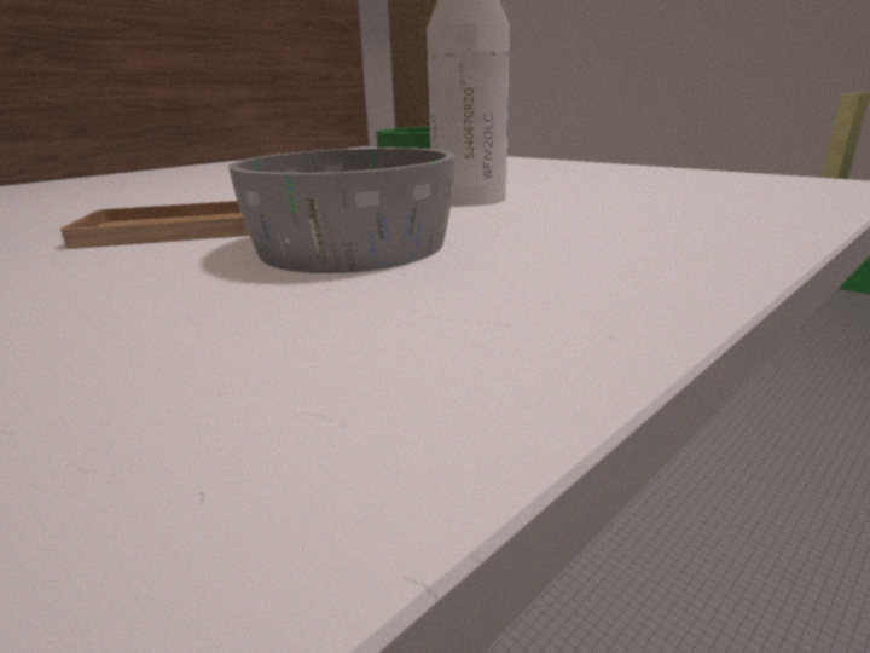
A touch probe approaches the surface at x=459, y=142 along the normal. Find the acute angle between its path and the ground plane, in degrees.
0

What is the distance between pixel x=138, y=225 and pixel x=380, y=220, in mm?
176

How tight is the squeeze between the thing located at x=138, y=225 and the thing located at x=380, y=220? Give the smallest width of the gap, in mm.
22

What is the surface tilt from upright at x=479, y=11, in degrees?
26

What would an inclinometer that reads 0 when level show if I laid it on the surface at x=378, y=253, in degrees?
77

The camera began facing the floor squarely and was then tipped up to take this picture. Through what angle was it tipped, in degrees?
67

